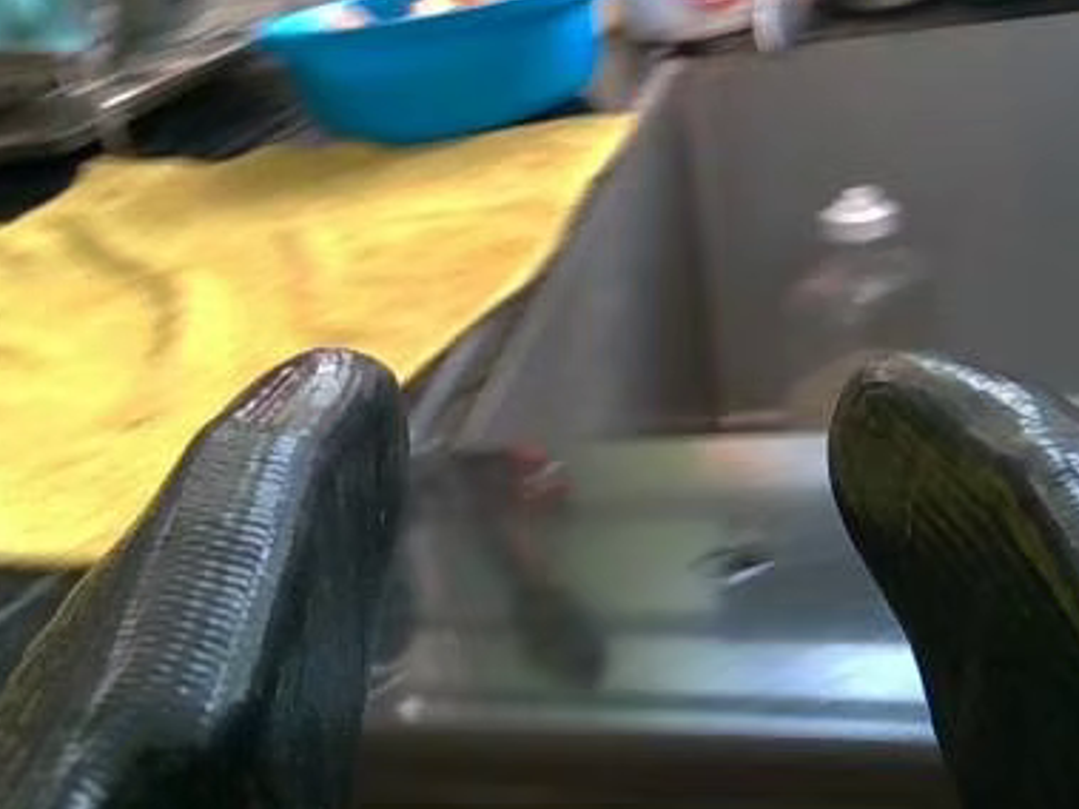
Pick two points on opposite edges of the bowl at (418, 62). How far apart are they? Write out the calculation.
Real size ≈ 12.8 cm
Endpoints: (293, 83), (596, 34)
Size in the image = √((596 - 293)² + (83 - 34)²) = 307 px
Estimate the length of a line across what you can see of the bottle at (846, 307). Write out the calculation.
Real size ≈ 6.5 cm
Endpoints: (787, 307), (929, 307)
Size in the image = 929 - 787 = 142 px
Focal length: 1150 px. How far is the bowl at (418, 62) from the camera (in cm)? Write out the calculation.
Distance = focal length · real size / size in the image = 1150 · 12.8 / 307 = 47.9 cm
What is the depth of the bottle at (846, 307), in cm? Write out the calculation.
Distance = focal length · real size / size in the image = 1150 · 6.5 / 142 = 52.6 cm
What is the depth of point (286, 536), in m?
0.07
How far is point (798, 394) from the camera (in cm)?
54.0
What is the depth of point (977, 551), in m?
0.08
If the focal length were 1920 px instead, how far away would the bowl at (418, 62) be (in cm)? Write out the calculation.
Distance = focal length · real size / size in the image = 1920 · 12.8 / 307 = 80.1 cm
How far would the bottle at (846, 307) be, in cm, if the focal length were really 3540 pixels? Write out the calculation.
Distance = focal length · real size / size in the image = 3540 · 6.5 / 142 = 162.0 cm
